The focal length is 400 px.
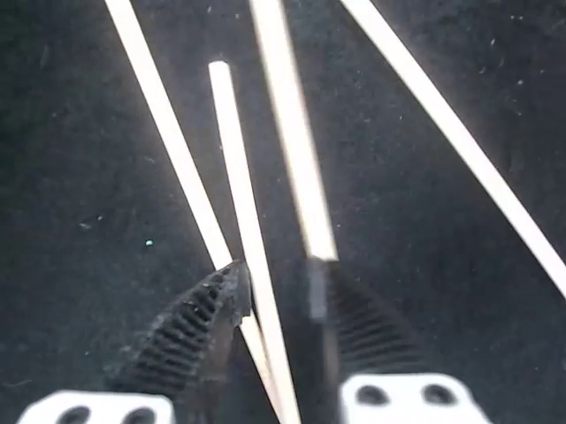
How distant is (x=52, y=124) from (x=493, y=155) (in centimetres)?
13.2

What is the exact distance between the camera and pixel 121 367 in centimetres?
8.5

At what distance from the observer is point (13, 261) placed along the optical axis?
114mm

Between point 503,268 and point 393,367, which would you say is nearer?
point 393,367

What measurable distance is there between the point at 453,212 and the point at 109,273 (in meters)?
0.111

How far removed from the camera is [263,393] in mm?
139

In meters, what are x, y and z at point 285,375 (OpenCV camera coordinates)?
(0.003, 0.058, 0.138)

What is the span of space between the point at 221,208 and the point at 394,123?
0.059 m

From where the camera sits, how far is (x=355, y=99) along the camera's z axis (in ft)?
0.392

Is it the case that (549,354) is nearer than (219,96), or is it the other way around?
(219,96)

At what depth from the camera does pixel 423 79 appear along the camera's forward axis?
0.398ft

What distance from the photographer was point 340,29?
0.374 feet

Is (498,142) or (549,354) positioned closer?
(498,142)

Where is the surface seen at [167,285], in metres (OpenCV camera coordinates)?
(-0.034, 0.024, 0.123)

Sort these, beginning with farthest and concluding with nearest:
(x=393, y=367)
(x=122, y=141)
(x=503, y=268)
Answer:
(x=503, y=268) → (x=122, y=141) → (x=393, y=367)

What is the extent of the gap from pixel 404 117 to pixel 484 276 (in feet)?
0.212

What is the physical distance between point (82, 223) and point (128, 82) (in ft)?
0.137

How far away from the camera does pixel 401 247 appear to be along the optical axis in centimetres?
13.4

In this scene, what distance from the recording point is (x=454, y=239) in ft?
0.447

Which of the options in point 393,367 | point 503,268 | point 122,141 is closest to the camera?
point 393,367

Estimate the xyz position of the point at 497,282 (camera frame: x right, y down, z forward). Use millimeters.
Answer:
(78, 27, 143)

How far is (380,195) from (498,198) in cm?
4.2

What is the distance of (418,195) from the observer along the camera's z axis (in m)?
0.130
